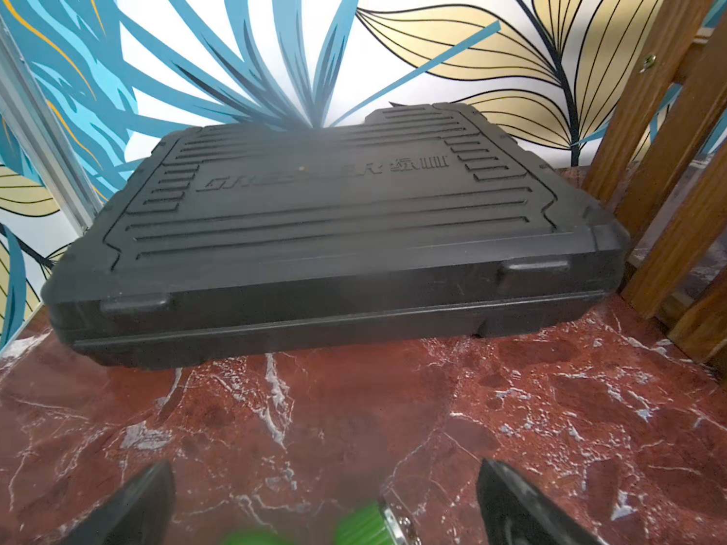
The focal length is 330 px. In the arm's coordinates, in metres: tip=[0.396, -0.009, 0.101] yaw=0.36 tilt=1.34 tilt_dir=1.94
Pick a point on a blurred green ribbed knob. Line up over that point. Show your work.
Blurred green ribbed knob: at (363, 535)
Where the gripper would land: (331, 540)
Error right in the image: about 0.013 m
Error up in the image: about 0.000 m
Image right, in the arm's axes = (cos(yaw), sin(yaw)) = (cos(0.36), sin(0.36)) = (0.936, 0.352)
Image up, in the arm's axes = (-sin(yaw), cos(yaw)) = (-0.352, 0.936)
Move = error right * image right + error up * image up = 0.013 * (0.936, 0.352) + 0.000 * (-0.352, 0.936) = (0.012, 0.005) m
New position = tip + move = (0.396, -0.009) + (0.012, 0.005) = (0.408, -0.004) m
Length of the move = sqrt(0.012^2 + 0.005^2) = 0.013 m
Lined up before moving (within 0.02 m)? 0.013 < 0.02, so yes
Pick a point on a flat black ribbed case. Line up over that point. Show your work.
Flat black ribbed case: at (312, 226)
Where the gripper would land: (331, 540)
Error right in the image: about -0.008 m
Error up in the image: about 0.152 m
Image right, in the arm's axes = (cos(yaw), sin(yaw)) = (cos(0.36), sin(0.36)) = (0.936, 0.352)
Image up, in the arm's axes = (-sin(yaw), cos(yaw)) = (-0.352, 0.936)
Move = error right * image right + error up * image up = -0.008 * (0.936, 0.352) + 0.152 * (-0.352, 0.936) = (-0.061, 0.139) m
New position = tip + move = (0.396, -0.009) + (-0.061, 0.139) = (0.335, 0.130) m
Length of the move = sqrt((-0.061)^2 + 0.139^2) = 0.152 m
Lined up before moving (within 0.02 m)? 0.152 >= 0.02, so no
